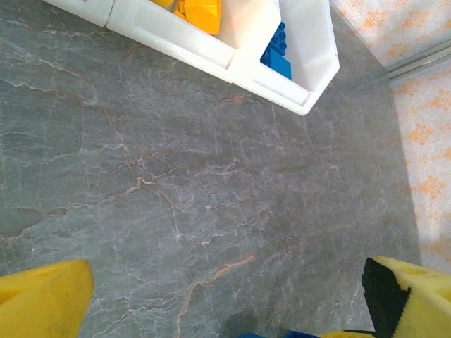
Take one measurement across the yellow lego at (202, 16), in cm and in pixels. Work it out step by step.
Actual size ≈ 3.1 cm
Edge pixels: (186, 16), (220, 16)
Apparent size = 220 − 186 = 34 px
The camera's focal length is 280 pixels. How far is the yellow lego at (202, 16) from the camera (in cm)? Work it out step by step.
Depth = focal length × actual size / apparent size = 280 × 3.1 / 34 = 25.5 cm
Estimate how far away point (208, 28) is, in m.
0.262
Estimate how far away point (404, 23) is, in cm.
64.7
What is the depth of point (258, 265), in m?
0.273
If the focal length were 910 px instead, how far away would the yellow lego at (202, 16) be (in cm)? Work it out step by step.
Depth = focal length × actual size / apparent size = 910 × 3.1 / 34 = 83.0 cm
